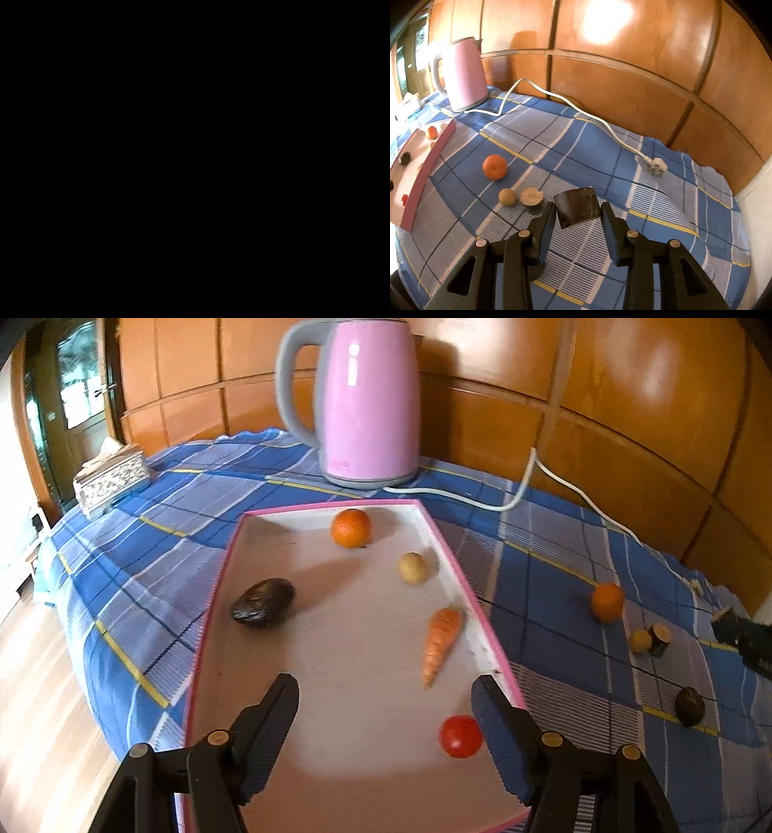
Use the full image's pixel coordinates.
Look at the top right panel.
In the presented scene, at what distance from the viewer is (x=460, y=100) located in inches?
12.11

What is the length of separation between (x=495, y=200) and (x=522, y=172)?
2.63 inches

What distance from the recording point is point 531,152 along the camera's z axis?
0.265 meters

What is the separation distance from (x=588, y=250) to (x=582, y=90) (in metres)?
0.370

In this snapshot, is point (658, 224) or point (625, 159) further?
point (625, 159)

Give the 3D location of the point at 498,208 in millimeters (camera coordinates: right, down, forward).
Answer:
(-117, 62, 187)

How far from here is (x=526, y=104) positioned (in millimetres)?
375

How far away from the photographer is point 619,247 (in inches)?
2.66

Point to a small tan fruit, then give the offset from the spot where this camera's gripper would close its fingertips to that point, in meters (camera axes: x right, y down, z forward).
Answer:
(507,197), offset (-0.099, 0.006, 0.054)

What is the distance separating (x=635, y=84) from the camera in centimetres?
29.2

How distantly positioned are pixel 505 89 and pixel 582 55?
1.091 feet

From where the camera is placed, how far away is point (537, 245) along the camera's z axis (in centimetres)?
6.8

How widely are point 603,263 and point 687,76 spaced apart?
0.395m

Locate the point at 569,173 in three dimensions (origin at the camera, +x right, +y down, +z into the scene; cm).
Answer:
(-1.4, 1.2, 24.7)

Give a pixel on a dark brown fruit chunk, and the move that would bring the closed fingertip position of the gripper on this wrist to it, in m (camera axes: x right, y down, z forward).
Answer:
[577, 206], offset (-0.001, -0.007, -0.023)

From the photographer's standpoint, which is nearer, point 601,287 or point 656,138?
point 601,287

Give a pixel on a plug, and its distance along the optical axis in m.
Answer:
[657,166], 0.261 m

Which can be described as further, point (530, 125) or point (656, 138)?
point (656, 138)

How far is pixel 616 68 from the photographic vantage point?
0.934 feet

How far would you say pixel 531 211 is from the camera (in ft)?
0.616
